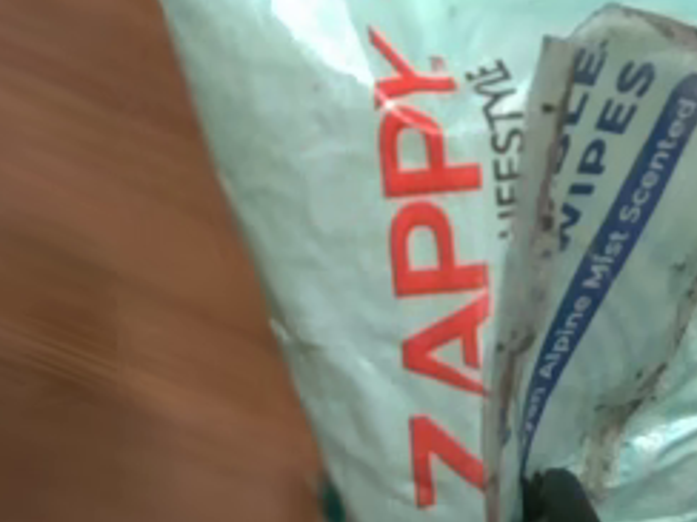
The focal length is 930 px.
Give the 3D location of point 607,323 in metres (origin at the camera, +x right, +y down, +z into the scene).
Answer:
(0.030, 0.007, 0.106)

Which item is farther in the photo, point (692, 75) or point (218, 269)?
point (218, 269)

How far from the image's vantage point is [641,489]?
11.3cm

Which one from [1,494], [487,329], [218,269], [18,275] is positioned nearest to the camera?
[487,329]

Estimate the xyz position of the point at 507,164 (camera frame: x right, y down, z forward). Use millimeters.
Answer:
(17, -10, 97)

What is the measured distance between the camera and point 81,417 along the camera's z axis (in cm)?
44.5

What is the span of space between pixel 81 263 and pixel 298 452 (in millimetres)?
141

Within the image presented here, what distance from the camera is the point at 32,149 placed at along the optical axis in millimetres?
475

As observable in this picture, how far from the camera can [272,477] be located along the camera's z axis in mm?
476

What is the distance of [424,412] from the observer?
9.5 cm

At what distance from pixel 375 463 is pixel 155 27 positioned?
1.540 feet

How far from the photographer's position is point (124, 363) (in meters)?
0.462

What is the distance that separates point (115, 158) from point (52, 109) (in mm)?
38

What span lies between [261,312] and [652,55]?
1.352 ft

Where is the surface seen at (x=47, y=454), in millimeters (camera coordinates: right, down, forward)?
(-129, 84, 434)

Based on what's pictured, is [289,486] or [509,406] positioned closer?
[509,406]

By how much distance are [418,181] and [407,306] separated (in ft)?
0.043

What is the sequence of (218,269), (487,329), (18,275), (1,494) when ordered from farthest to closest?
(218,269), (18,275), (1,494), (487,329)

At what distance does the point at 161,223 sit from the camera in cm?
49.2

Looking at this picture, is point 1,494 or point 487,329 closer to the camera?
point 487,329

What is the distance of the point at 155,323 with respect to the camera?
47.4cm

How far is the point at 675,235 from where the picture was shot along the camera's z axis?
0.106 metres
